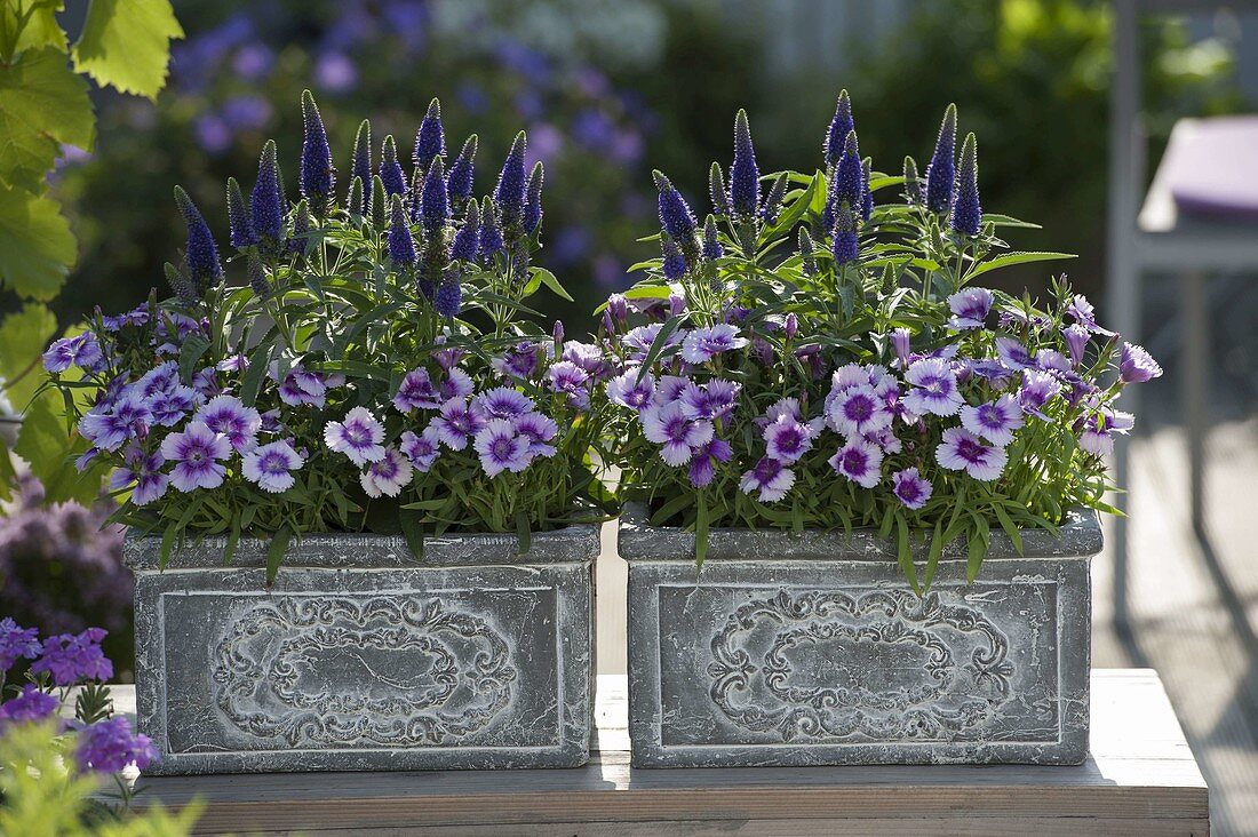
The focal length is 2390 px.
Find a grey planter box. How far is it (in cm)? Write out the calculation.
Position in the image: (854, 650)
Edge pixels: (631, 646), (1089, 653)
Size in pixels = √((1089 - 631)² + (653 - 646)²) = 458 px
Actual size ≈ 28.3 cm
Distance = focal length × actual size / size in pixels = 2390 × 28.3 / 458 = 147.7 cm
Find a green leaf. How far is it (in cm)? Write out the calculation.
Position in the image: (1014, 261)
Edge pixels: (965, 274), (1072, 253)
Size in pixels = √((1072 - 965)² + (274 - 253)²) = 109 px
Actual size ≈ 6.8 cm
Distance = focal length × actual size / size in pixels = 2390 × 6.8 / 109 = 149.1 cm
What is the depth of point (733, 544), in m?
1.470
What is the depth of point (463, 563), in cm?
147.7
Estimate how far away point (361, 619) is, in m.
1.486
